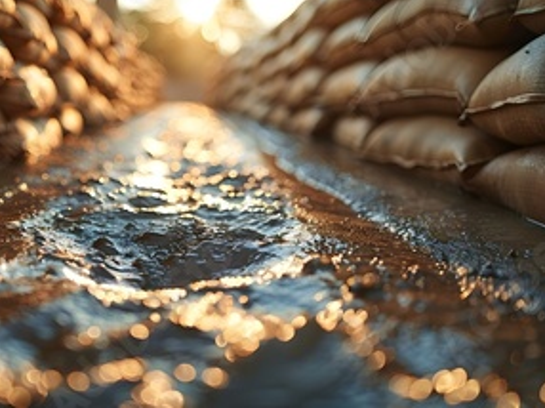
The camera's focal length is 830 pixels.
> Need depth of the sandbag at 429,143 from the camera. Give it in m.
2.08 m
